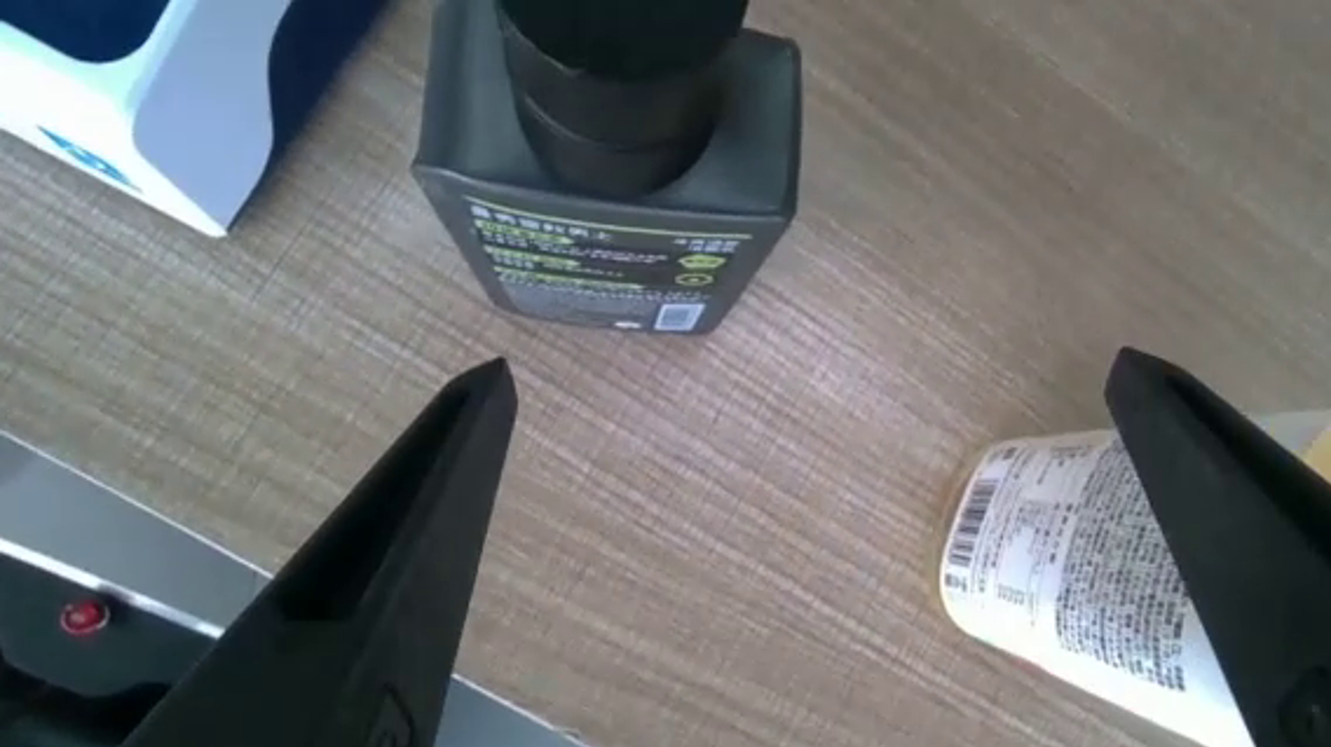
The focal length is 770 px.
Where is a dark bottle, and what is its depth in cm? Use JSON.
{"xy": [605, 165], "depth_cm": 11.5}
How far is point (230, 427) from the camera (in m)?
0.21
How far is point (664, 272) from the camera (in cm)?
16.2
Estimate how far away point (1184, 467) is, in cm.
10.3
